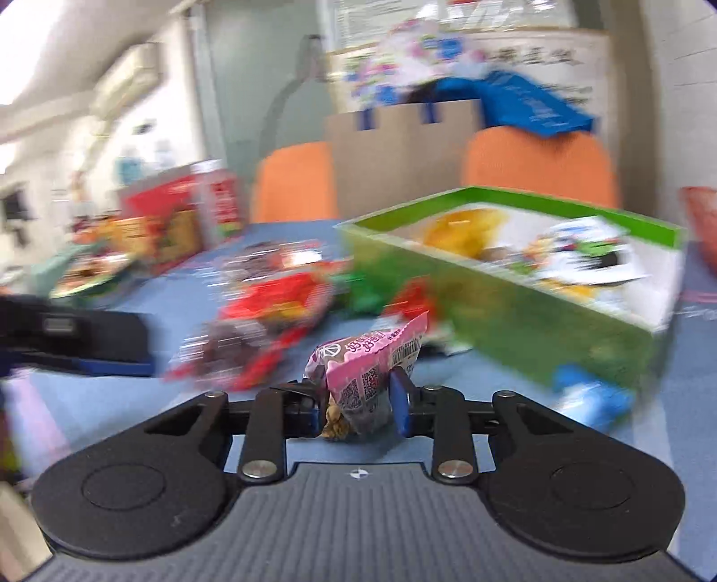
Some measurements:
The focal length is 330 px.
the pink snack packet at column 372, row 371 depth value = 0.13 m.
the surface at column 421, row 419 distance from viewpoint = 0.09 m.
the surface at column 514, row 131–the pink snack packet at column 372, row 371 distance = 0.69 m.
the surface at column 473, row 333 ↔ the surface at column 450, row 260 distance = 0.05 m.
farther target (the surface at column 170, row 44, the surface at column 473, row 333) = The surface at column 170, row 44.
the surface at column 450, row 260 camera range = 0.20 m.
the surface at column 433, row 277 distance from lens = 0.22 m.
